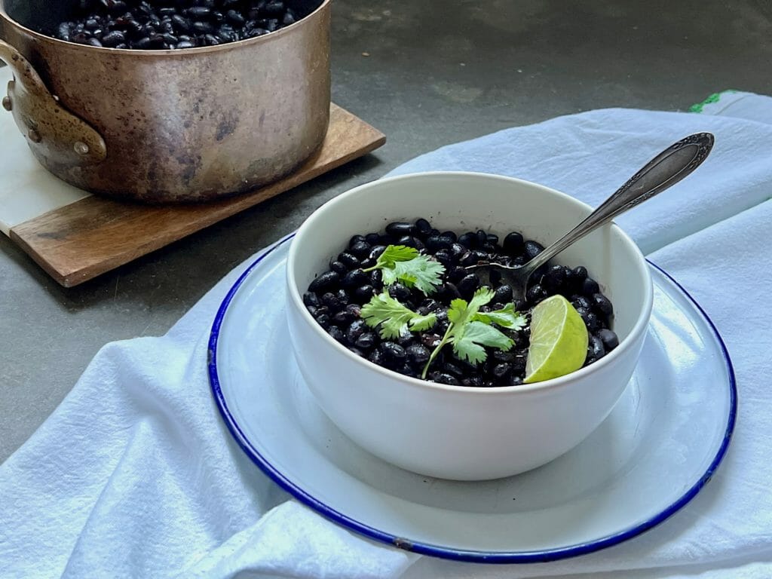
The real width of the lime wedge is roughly 2.3 centimetres.
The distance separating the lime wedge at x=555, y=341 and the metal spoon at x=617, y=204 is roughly 9.1 centimetres.
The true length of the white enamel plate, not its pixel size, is 21.4 centimetres.
